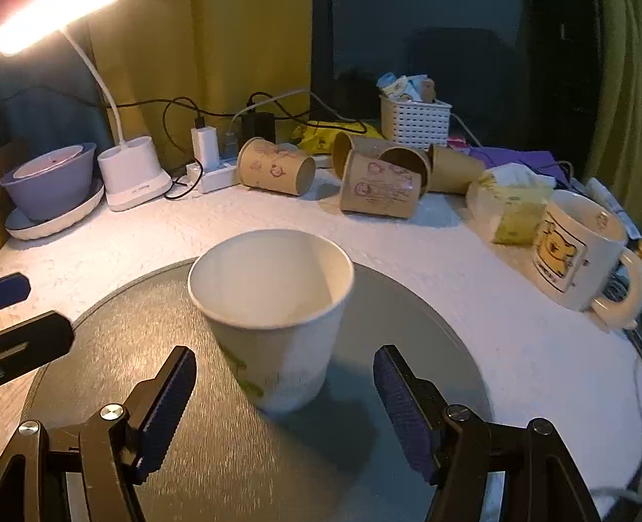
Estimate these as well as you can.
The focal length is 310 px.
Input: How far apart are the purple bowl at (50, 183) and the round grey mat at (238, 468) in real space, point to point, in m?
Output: 0.405
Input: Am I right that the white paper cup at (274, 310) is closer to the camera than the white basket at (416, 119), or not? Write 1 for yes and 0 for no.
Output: 1
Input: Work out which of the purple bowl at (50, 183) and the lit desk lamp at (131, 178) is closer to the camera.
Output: purple bowl
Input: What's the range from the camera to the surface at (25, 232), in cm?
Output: 27.6
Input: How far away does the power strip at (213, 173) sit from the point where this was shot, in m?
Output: 0.405
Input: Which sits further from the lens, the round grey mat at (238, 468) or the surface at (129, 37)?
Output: surface at (129, 37)
